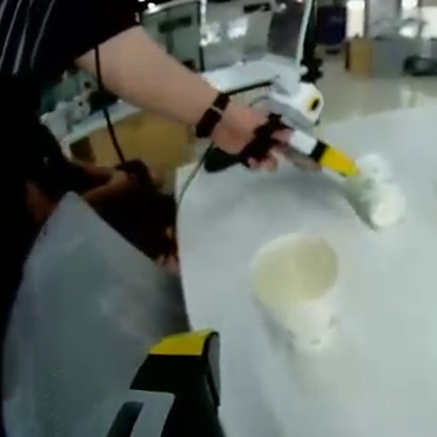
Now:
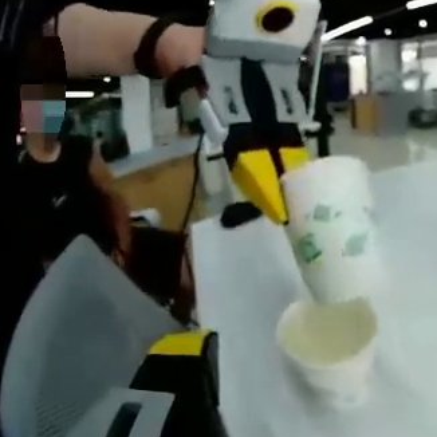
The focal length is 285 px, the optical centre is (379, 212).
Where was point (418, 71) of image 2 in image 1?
[418, 19]
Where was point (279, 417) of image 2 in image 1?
[249, 358]
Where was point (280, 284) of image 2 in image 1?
[255, 226]
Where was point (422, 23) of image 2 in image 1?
out of view
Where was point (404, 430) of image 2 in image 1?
[363, 376]
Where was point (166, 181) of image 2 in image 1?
[155, 127]
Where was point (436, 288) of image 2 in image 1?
[407, 237]
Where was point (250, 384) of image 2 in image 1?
[223, 325]
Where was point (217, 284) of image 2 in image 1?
[197, 228]
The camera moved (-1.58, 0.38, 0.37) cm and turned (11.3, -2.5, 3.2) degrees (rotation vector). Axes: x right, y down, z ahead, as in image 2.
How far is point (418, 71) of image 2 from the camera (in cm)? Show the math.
Match in image 1: (418, 19)
Lens distortion: too large to triangulate
Depth ≈ 529.5 cm
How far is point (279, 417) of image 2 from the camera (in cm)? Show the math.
Match in image 1: (249, 358)
Lens distortion: too large to triangulate
Depth ≈ 18.6 cm
